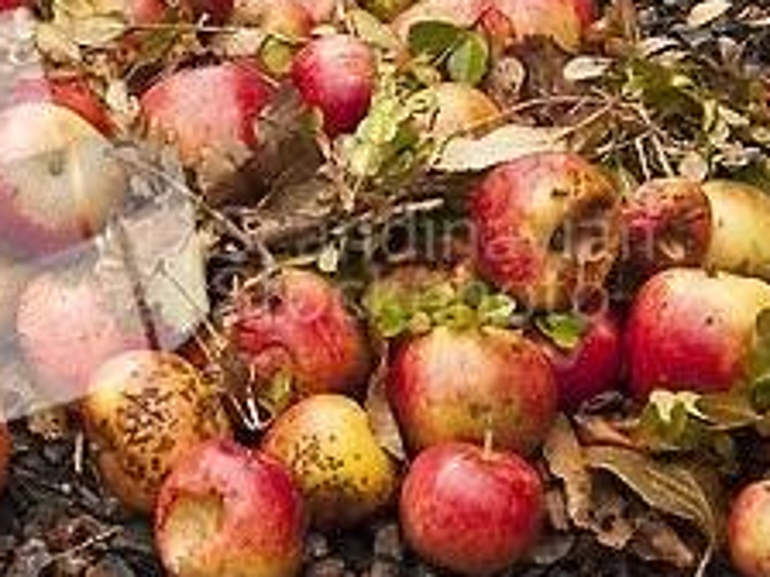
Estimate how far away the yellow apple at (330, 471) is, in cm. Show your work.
Edges: (296, 402), (369, 519)
Real size ≈ 24.2 cm
Size in pixels = √((369 - 296)² + (519 - 402)²) = 138 px
Focal length ≈ 1480 px
Depth = focal length · real size / size in pixels = 1480 · 24.2 / 138 = 259.5 cm
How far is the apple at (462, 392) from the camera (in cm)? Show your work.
Edges: (388, 390), (558, 390)
Real size ≈ 30.3 cm
Size in pixels = 558 - 388 = 170 px
Depth = focal length · real size / size in pixels = 1480 · 30.3 / 170 = 263.8 cm
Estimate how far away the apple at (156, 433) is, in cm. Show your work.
Edges: (99, 472), (203, 372)
Real size ≈ 25.8 cm
Size in pixels = √((203 - 99)² + (472 - 372)²) = 144 px
Depth = focal length · real size / size in pixels = 1480 · 25.8 / 144 = 265.2 cm
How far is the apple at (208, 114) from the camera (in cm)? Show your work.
Edges: (140, 97), (273, 96)
Real size ≈ 26.5 cm
Size in pixels = √((273 - 140)² + (97 - 96)²) = 133 px
Depth = focal length · real size / size in pixels = 1480 · 26.5 / 133 = 294.9 cm
